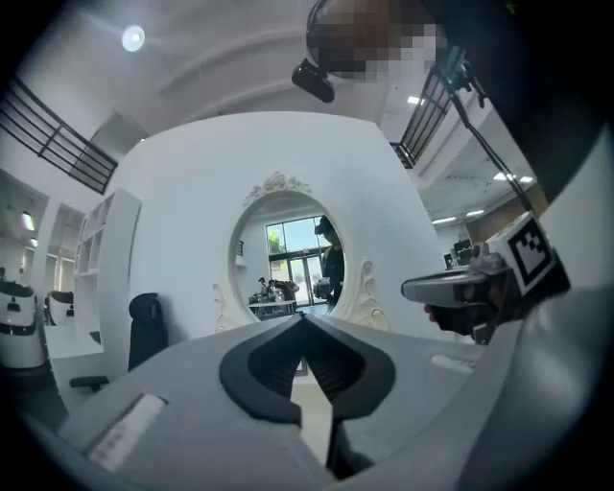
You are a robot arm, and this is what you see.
Input: Okay, the spot at pixel (237, 204) versus the spot at pixel (430, 163): which one's closer to the camera? Answer in a sentence.
Output: Of the spot at pixel (237, 204) and the spot at pixel (430, 163), the shallower in depth is the spot at pixel (237, 204).
Input: The spot at pixel (384, 147) — depth? Answer in a sentence.
Output: Looking through the camera, the spot at pixel (384, 147) is about 69.2 cm away.
Input: i need the depth for the spot at pixel (419, 183)
Answer in a sentence.
Output: The distance between the lens and the spot at pixel (419, 183) is 206.9 cm.
